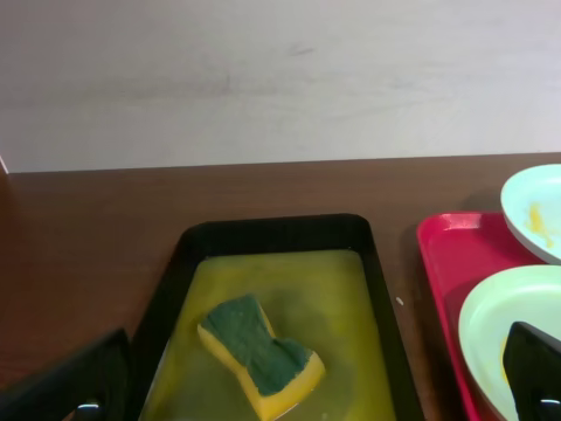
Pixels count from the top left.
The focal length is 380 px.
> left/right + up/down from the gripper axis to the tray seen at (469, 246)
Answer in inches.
right: 6.2, then down: 5.5
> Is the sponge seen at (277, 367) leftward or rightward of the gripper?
left
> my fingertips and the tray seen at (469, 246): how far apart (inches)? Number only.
13.7
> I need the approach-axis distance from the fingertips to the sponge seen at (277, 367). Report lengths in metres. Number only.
0.110
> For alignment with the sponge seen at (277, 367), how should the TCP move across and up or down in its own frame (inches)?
left: 1.1, then down: 5.2
